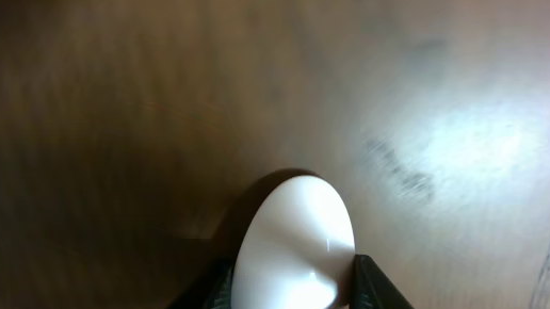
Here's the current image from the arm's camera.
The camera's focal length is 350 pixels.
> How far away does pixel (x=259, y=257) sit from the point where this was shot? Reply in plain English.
Around 8.9 cm.
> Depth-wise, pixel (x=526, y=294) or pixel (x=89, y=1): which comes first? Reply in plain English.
Pixel (x=89, y=1) is the nearer one.
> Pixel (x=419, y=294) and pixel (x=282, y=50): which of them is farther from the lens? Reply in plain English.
Pixel (x=419, y=294) is further.
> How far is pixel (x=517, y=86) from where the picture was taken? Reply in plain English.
Close to 8.7 cm.
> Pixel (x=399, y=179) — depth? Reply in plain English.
About 9.3 cm from the camera.
